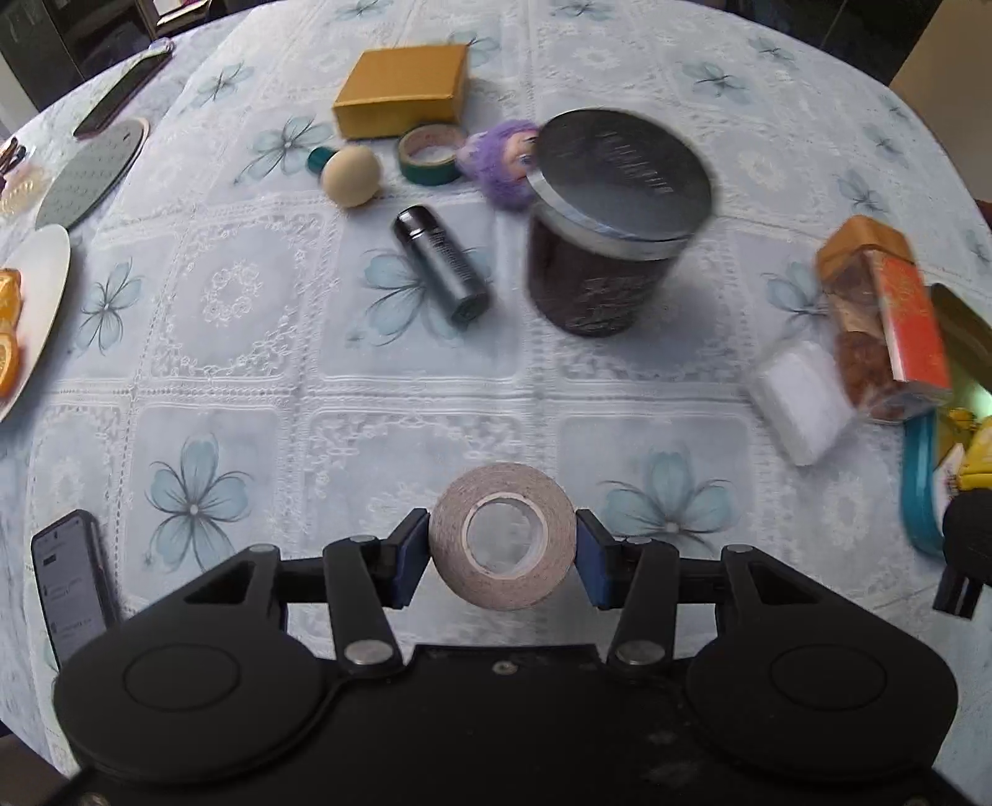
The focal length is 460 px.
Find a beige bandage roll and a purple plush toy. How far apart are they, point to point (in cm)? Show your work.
Beige bandage roll: at (525, 488), depth ~ 14.4 cm
Purple plush toy: at (494, 158), depth ~ 23.7 cm
Offset in the image plane ~ 16.8 cm
Depth offset = 23.7 - 14.4 = 9.3 cm
Distance = sqrt(offset in the image plane**2 + depth offset**2) = sqrt(16.8**2 + 9.3**2) = 19.2 cm
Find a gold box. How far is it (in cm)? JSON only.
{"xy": [394, 90], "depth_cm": 25.1}
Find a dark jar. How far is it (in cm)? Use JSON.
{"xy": [625, 194], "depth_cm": 15.8}
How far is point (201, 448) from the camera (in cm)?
21.5
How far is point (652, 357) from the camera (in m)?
0.24
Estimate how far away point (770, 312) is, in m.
0.25
